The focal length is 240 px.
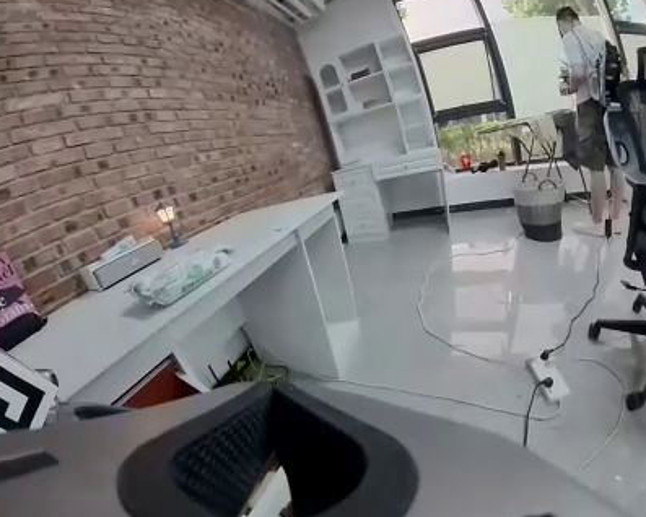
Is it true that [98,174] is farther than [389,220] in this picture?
No

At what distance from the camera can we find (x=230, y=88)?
130.2cm

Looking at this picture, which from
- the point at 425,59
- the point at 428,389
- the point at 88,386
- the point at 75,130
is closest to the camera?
the point at 88,386

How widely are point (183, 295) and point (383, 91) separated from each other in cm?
271.5

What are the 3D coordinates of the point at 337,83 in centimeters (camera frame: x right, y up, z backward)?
(22.1, 185.6, -235.5)

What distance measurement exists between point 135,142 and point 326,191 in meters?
1.94

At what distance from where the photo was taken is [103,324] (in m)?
0.32

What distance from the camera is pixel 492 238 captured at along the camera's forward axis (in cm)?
193.6

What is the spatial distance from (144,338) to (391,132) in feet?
9.14

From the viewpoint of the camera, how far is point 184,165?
0.98 metres

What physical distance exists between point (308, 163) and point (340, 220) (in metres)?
0.74

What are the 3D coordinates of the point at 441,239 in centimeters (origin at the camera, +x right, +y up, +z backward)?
(104.9, 16.4, -214.5)

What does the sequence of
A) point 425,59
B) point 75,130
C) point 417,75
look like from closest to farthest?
1. point 75,130
2. point 417,75
3. point 425,59

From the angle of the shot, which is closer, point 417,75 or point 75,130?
point 75,130

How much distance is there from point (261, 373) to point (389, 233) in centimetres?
196.6

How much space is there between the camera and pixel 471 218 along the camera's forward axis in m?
2.45

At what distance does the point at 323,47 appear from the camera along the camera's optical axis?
2385 millimetres

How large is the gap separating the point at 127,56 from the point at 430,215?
3.00 meters

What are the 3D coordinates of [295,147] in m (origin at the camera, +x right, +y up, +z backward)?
(-0.212, 0.956, -2.004)

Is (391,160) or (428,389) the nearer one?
(428,389)

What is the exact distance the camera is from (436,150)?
1999 mm

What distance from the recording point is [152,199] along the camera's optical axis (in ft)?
2.71

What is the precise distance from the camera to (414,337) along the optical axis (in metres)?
1.17
